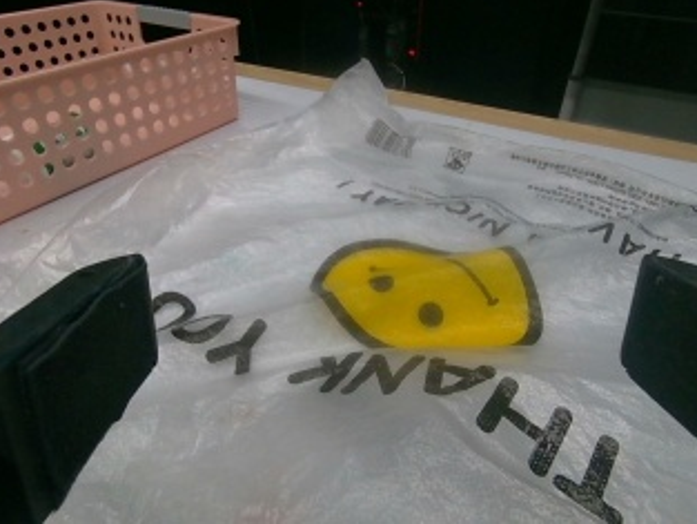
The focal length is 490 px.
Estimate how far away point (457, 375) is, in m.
0.201
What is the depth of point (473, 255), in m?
0.264
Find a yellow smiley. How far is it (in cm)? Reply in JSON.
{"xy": [428, 295], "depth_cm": 23.5}
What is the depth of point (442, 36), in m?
1.897
